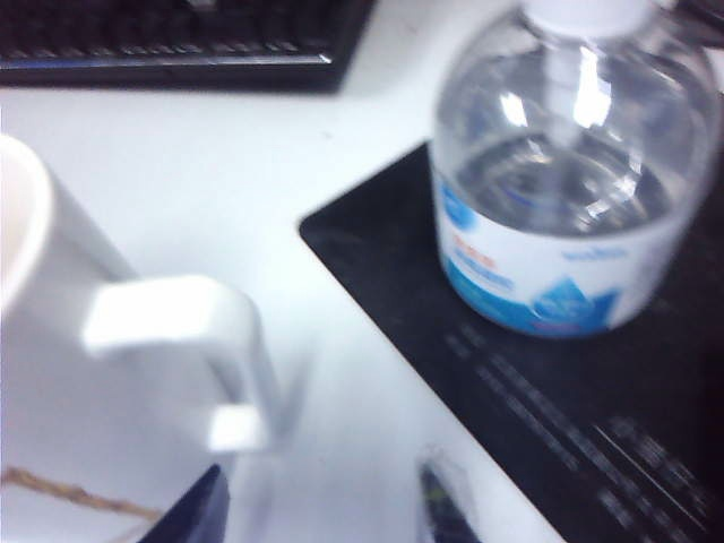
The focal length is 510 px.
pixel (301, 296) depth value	0.226 meters
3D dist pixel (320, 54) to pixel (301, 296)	0.139 meters
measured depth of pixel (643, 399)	0.177 meters
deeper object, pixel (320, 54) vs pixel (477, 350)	Pixel (320, 54)
